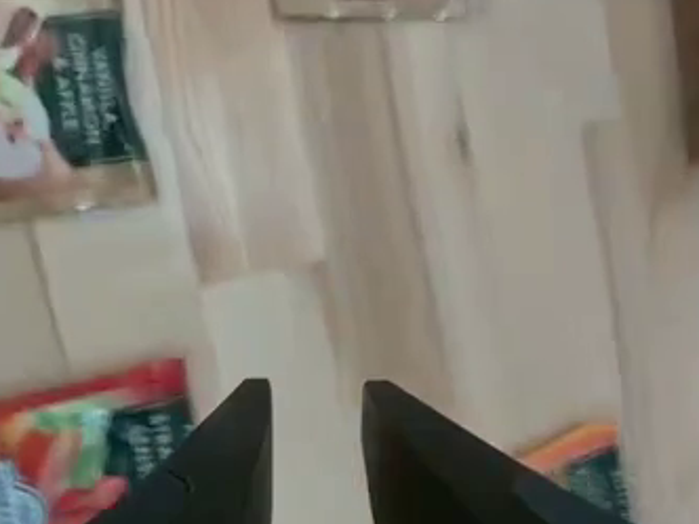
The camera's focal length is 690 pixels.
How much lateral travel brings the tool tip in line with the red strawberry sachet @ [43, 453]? Taken left-right from the claw, the red strawberry sachet @ [43, 453] is located 71 millimeters to the left.
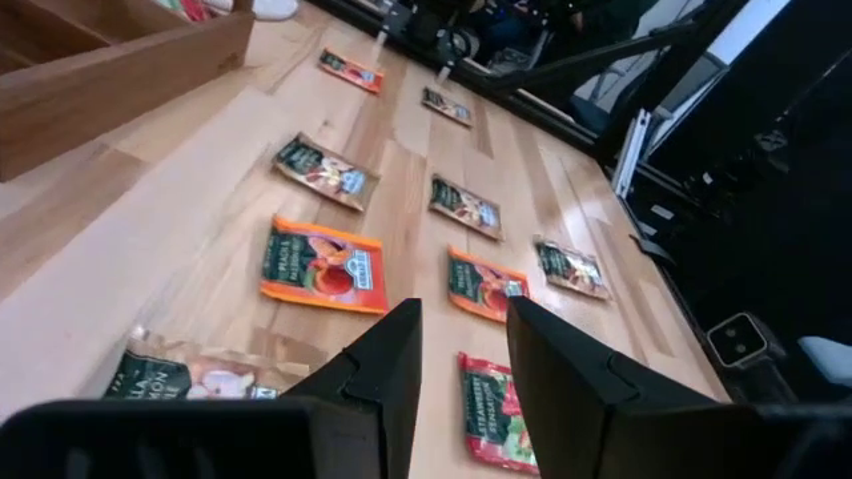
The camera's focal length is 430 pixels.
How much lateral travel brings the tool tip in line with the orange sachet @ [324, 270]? Taken left-right from the claw, the orange sachet @ [324, 270] is located 73 millimeters to the left.
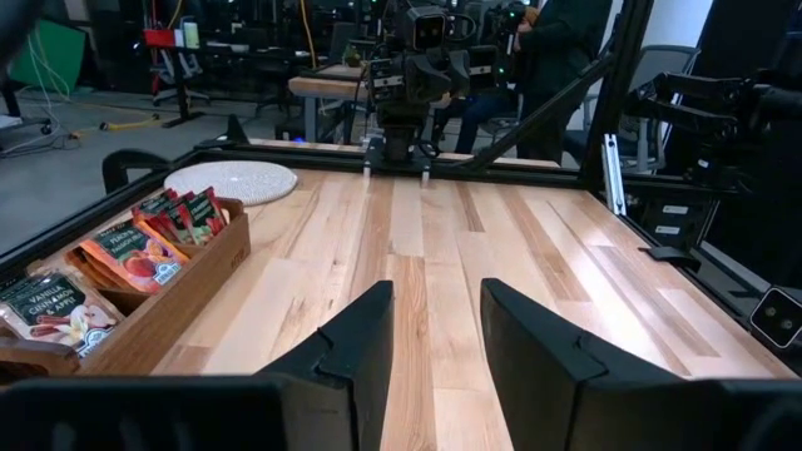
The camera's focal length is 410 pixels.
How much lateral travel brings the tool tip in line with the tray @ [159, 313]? Taken left-right from the claw, the tray @ [159, 313] is located 197 millimeters to the left.
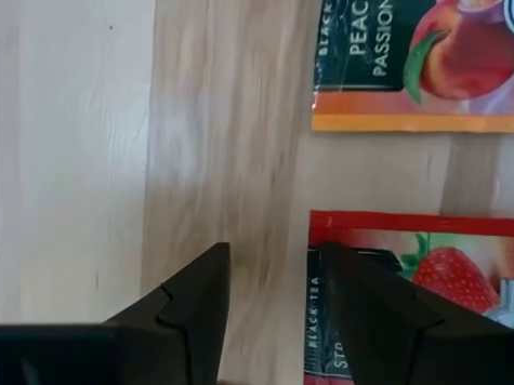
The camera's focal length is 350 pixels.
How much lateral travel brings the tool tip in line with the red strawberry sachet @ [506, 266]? Taken left-right from the claw, the red strawberry sachet @ [506, 266] is located 64 millimeters to the right.
